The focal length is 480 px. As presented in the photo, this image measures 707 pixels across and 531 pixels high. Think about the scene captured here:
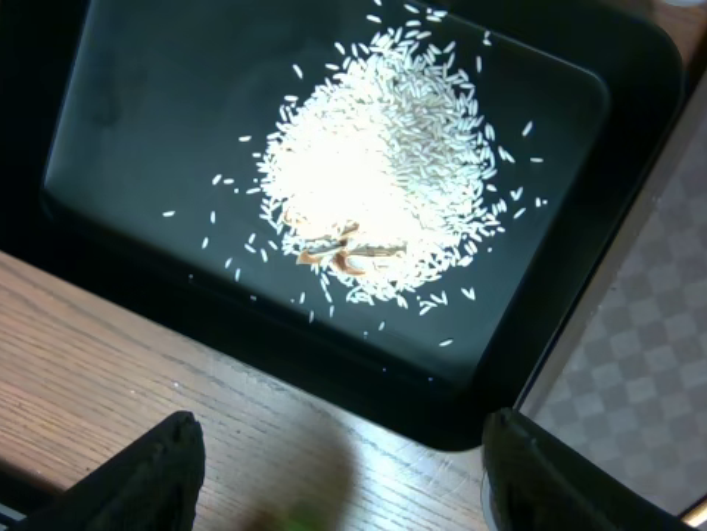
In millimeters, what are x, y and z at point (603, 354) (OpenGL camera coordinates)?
(120, -43, -234)

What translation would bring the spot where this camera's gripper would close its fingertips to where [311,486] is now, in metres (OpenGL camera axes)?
(-0.020, -0.091, -0.175)

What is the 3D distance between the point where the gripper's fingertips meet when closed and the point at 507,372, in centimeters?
15.4

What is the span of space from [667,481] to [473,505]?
97 mm

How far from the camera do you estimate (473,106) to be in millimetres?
220

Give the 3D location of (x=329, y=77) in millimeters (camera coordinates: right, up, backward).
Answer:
(-12, 88, -225)

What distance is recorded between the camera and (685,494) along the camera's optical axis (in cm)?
24.2

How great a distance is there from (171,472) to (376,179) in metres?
0.17

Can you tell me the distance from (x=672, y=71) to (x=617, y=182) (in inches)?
1.77

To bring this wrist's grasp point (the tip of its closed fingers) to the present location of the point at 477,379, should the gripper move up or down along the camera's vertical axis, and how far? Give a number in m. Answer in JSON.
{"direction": "down", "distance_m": 0.023}

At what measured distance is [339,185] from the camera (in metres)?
0.23

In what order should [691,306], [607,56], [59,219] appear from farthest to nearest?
[59,219]
[691,306]
[607,56]

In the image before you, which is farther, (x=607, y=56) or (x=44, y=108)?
(x=44, y=108)

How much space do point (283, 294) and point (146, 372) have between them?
9.5cm

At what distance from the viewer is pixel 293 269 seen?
244 mm

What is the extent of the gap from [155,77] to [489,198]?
0.574 feet

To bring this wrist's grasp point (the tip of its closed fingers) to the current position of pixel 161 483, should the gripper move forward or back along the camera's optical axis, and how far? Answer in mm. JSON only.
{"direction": "back", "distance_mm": 17}

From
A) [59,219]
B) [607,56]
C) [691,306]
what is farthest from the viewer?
[59,219]

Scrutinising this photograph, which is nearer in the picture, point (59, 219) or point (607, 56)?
point (607, 56)

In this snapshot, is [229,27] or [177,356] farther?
[177,356]

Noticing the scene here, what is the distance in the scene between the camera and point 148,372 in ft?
0.88

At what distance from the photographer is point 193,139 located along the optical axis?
23.8 cm

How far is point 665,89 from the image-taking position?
7.23 inches

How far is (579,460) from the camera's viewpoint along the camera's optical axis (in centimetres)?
7.1

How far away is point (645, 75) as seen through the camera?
19.1 centimetres

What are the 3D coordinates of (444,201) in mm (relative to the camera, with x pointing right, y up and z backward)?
(43, 30, -228)
